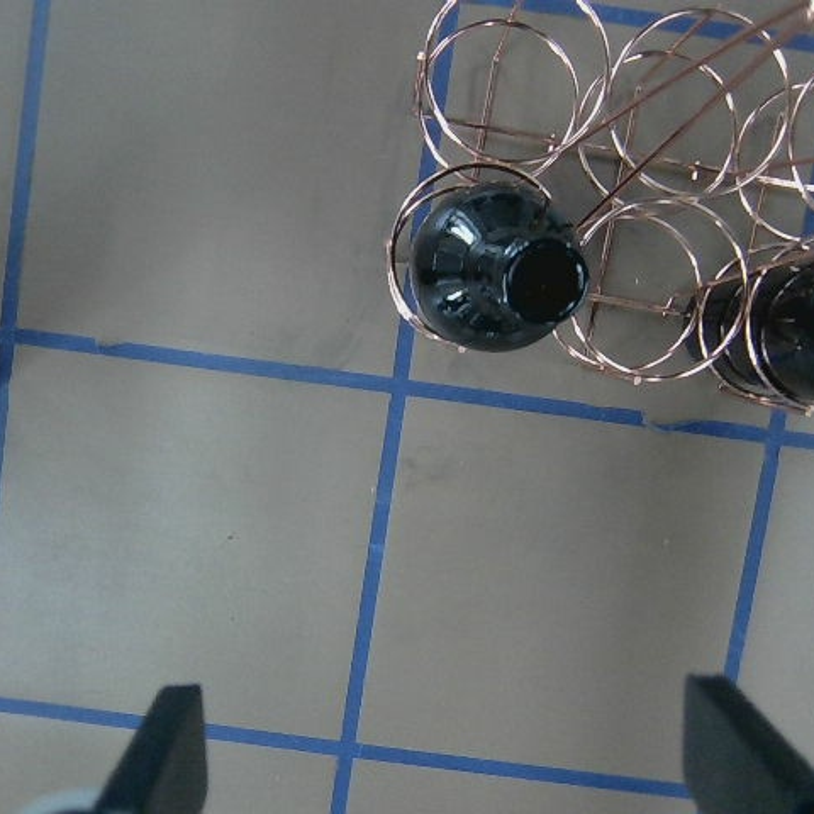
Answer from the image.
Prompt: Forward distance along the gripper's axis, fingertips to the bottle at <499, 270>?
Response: Along the tool axis, the bottle at <499, 270> sits beyond the tool tip by 8.8 cm.

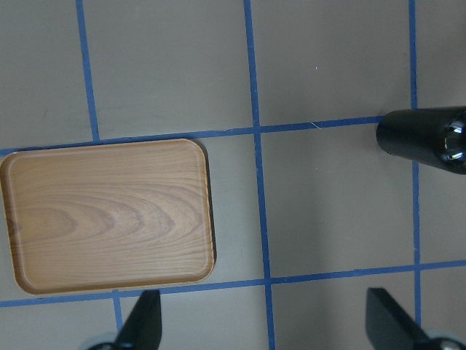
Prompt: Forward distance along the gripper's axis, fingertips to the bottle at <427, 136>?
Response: Along the tool axis, the bottle at <427, 136> sits beyond the tool tip by 22.3 cm.

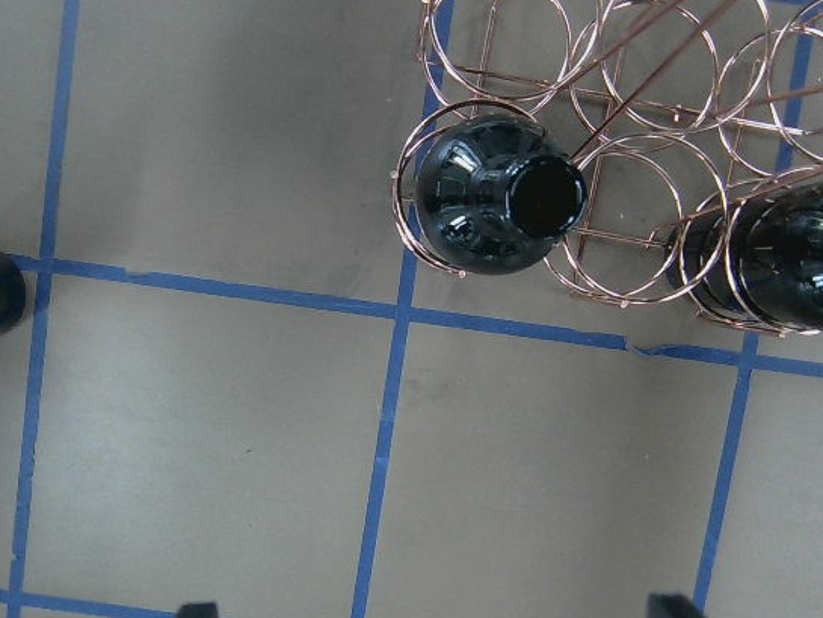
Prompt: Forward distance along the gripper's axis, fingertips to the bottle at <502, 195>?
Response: Along the tool axis, the bottle at <502, 195> sits beyond the tool tip by 7.6 cm.

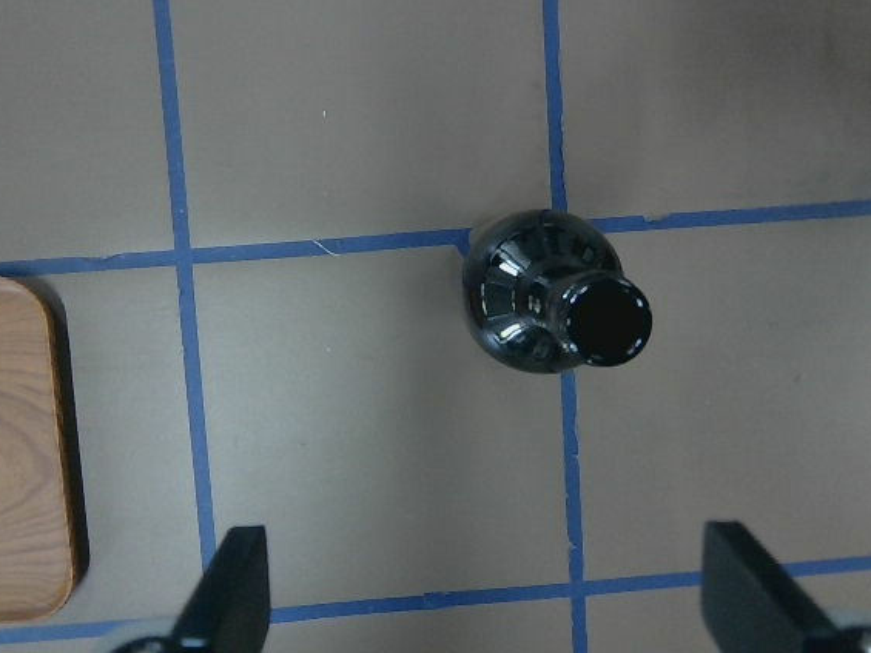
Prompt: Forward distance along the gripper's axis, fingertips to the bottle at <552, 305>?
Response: Along the tool axis, the bottle at <552, 305> sits beyond the tool tip by 7.4 cm.

